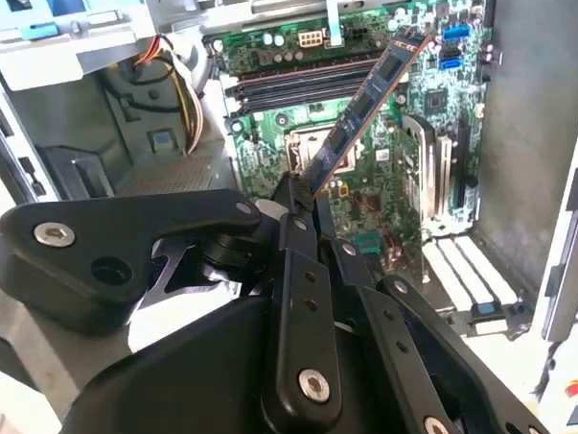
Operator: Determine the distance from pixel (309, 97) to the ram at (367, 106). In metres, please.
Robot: approx. 0.209 metres
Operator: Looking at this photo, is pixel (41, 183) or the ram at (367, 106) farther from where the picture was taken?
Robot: pixel (41, 183)
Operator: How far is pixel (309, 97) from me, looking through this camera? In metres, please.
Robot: approx. 0.347 metres
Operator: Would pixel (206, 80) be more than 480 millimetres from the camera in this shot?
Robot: no
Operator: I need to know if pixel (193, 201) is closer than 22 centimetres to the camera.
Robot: yes
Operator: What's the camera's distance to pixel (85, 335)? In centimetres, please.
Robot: approx. 6.5 centimetres
